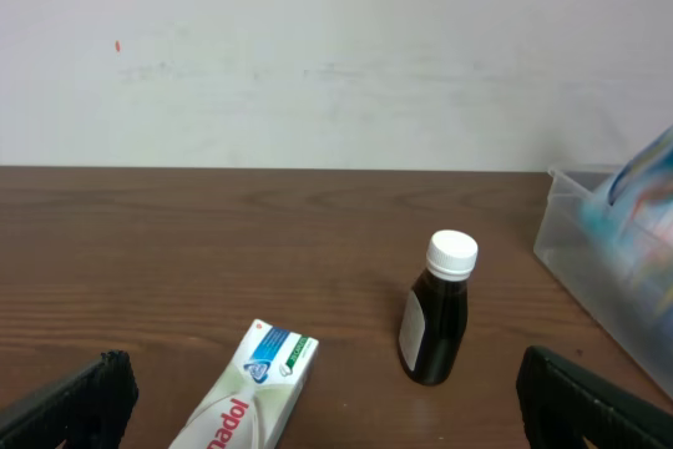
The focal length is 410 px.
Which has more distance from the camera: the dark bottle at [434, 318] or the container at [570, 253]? The container.
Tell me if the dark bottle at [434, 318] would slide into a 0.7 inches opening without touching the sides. No.
